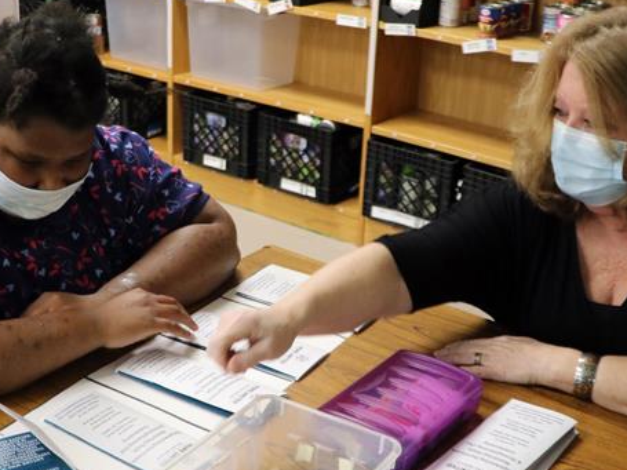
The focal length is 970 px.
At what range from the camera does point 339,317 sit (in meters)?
1.53

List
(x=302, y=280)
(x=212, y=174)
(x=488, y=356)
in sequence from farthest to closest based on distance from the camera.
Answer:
(x=212, y=174)
(x=302, y=280)
(x=488, y=356)

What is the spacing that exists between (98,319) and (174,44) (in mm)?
2849

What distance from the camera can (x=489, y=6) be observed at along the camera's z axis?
334 cm

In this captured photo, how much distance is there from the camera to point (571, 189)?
154cm

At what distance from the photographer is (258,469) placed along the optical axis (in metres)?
1.20

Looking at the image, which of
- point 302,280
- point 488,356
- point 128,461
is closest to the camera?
point 128,461

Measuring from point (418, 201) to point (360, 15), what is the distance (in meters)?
0.71

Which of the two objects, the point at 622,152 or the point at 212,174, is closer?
the point at 622,152

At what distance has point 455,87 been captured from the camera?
3.78 meters

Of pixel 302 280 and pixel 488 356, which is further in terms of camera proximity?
pixel 302 280

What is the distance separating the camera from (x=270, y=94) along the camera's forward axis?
3.91 metres

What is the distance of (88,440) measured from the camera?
1.26m

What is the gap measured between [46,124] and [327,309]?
1.66 feet

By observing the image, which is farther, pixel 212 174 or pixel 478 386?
pixel 212 174

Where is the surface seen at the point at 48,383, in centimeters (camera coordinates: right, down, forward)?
(-39, 22, 140)

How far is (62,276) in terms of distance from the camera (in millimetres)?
1636

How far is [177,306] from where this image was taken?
5.05 ft

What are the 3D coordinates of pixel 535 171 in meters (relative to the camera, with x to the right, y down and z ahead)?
(0.35, -0.10, 1.59)

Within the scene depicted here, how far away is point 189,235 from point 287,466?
2.05ft

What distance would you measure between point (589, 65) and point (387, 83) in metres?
2.22

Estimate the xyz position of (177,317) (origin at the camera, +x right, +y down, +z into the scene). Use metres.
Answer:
(-0.22, 0.13, 1.53)

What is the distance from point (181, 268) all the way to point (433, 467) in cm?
62
